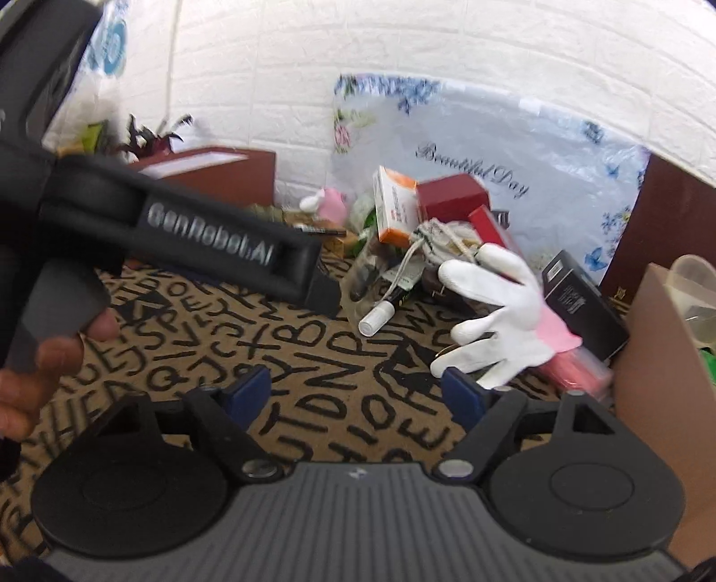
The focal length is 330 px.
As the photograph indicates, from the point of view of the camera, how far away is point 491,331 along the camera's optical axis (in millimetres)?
255

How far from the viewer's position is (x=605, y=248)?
0.374 m

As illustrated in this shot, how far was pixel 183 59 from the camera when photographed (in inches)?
23.68

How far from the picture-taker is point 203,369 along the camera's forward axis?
0.813ft

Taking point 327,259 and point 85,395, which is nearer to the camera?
point 85,395

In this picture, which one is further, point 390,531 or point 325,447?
point 325,447

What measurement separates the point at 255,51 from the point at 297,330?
586mm

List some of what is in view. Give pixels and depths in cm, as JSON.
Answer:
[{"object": "red box", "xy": [449, 194], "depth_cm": 33.6}]

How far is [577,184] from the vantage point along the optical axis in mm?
365

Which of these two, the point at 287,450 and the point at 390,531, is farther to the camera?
the point at 287,450

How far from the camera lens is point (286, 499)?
4.8cm

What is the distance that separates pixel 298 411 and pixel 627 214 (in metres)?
0.468

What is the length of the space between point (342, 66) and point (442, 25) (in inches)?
7.21

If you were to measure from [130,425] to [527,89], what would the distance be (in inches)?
20.90

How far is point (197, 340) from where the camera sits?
275 millimetres

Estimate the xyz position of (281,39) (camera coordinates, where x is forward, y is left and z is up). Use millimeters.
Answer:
(488, 150, 483)

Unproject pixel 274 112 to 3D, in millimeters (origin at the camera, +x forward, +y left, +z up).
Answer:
(565, 165, 351)

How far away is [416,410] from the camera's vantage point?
0.236 metres
